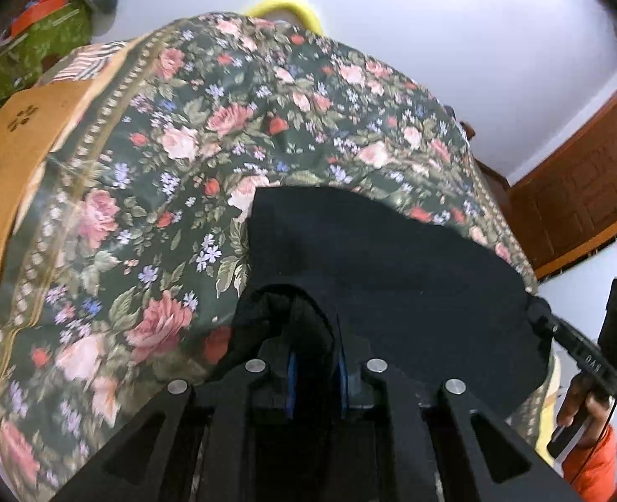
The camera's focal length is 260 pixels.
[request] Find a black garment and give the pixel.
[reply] (399, 267)
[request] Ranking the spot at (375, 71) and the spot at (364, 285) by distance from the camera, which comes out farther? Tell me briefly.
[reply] The spot at (375, 71) lies farther out.
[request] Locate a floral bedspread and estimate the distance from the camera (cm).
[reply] (148, 191), 24.0 cm
